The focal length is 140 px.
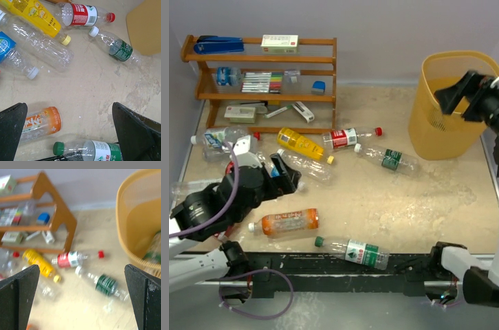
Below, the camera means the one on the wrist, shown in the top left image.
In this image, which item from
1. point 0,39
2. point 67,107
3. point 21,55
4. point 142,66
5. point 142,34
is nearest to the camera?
point 0,39

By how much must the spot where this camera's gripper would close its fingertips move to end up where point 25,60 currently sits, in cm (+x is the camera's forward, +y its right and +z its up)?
(18.2, -11.6, 7.1)

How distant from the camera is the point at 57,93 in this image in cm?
41.0

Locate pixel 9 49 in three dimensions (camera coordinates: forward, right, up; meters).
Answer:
(0.304, -0.152, 0.067)

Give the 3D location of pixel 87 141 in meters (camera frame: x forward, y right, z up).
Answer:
(0.400, 0.021, -0.169)

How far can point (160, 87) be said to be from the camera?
692mm

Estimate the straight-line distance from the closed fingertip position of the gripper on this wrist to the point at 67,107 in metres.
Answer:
0.28

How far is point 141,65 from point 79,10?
1.220 feet

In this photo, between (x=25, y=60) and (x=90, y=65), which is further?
(x=90, y=65)

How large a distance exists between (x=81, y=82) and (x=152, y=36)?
32.1 centimetres

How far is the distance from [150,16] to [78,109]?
41.8 cm

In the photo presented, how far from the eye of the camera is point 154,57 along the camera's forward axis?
2.306 feet

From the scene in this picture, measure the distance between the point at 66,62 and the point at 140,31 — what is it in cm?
36.3

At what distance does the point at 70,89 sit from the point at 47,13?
21.7 centimetres

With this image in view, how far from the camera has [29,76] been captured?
341 millimetres

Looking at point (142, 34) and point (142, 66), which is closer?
point (142, 34)

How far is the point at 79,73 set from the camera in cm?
46.1

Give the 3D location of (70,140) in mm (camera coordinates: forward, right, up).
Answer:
(408, -28, -172)

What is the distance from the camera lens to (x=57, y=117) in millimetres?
331

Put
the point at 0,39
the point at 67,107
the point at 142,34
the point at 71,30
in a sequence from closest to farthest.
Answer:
the point at 0,39, the point at 67,107, the point at 71,30, the point at 142,34

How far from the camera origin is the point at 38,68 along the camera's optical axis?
1.288 ft

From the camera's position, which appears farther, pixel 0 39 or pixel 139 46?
pixel 139 46

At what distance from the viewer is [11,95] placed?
1.133 ft

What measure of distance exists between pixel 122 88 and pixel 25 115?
1.520 feet

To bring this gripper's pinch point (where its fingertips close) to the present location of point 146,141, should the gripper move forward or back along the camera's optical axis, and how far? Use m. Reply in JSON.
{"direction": "back", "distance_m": 0.069}

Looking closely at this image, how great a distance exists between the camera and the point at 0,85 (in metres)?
0.34

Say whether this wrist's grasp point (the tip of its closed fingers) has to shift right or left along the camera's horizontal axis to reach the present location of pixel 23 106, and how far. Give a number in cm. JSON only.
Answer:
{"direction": "left", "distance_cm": 4.3}
